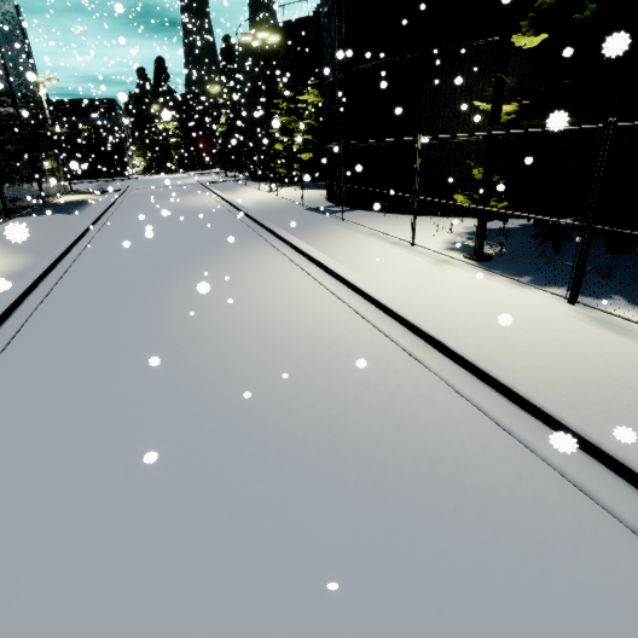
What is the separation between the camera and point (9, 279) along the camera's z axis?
11.5 metres

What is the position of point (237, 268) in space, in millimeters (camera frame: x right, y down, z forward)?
(-2370, -1462, 10907)

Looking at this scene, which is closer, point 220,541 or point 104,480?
point 220,541

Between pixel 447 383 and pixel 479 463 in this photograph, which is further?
pixel 447 383

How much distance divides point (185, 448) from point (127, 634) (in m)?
1.83

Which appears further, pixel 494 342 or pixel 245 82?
pixel 245 82

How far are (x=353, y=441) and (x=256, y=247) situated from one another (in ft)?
32.5

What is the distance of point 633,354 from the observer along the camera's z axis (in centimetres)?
587

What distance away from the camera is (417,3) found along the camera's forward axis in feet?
45.6

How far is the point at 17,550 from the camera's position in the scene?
3295mm

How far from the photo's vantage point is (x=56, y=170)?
111 ft

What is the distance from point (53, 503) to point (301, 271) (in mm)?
7740

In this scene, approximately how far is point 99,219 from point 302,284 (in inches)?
651

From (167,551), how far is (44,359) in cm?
480

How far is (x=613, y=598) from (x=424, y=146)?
15536 millimetres

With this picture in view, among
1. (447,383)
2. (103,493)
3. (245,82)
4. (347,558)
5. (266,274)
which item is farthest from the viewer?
(245,82)

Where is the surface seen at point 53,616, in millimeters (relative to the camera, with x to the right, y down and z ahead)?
(-1981, 2210, 2840)

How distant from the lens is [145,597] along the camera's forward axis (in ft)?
9.73

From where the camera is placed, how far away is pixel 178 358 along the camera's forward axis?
6.29 metres

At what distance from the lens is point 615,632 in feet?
9.29

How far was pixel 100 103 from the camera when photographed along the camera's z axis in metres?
52.1

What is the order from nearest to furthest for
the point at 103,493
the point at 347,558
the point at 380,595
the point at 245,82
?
the point at 380,595 < the point at 347,558 < the point at 103,493 < the point at 245,82

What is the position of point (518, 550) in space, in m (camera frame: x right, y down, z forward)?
(1.61, 1.87, 3.35)
